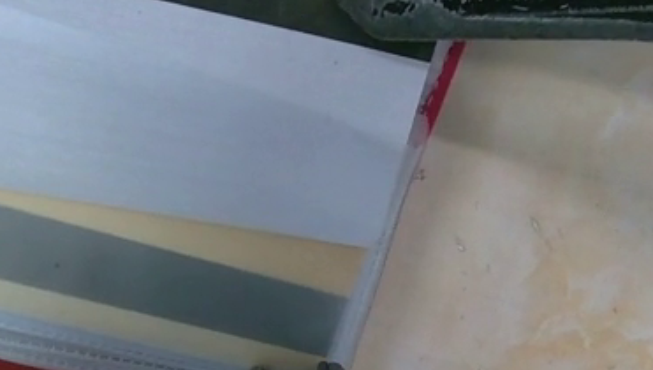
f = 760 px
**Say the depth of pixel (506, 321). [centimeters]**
I'd say 17.0 cm.

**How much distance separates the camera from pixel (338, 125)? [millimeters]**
Its depth is about 137 mm.

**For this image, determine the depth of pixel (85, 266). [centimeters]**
Approximately 13.5 cm.

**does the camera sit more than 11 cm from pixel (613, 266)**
Yes

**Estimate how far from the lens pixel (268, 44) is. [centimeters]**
13.1 cm from the camera.

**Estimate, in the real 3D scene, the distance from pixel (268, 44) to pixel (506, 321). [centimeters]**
My estimate is 8.3 cm.

